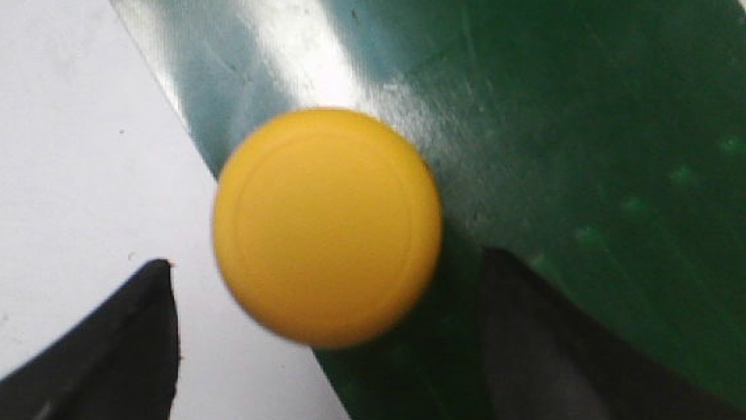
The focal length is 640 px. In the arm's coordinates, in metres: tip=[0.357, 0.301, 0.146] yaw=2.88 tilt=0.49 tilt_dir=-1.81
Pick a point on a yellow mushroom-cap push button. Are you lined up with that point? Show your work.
Yellow mushroom-cap push button: at (327, 224)
Going straight down, the gripper lands at: (339, 305)
Gap right in the image ≈ -0.002 m
Gap up in the image ≈ 0.015 m
Image right, in the arm's axes = (cos(yaw), sin(yaw)) = (cos(2.88), sin(2.88)) = (-0.966, 0.259)
Image up, in the arm's axes = (-sin(yaw), cos(yaw)) = (-0.259, -0.966)
Move = gap right · image right + gap up · image up = -0.002 · (-0.966, 0.259) + 0.015 · (-0.259, -0.966) = (-0.002, -0.015) m
New position = tip + move = (0.357, 0.301) + (-0.002, -0.015) = (0.355, 0.286) m
Length of the move = √((-0.002)² + (-0.015)²) = 0.015 m
Lined up (within 0.02 m)? 0.015 < 0.02, so yes
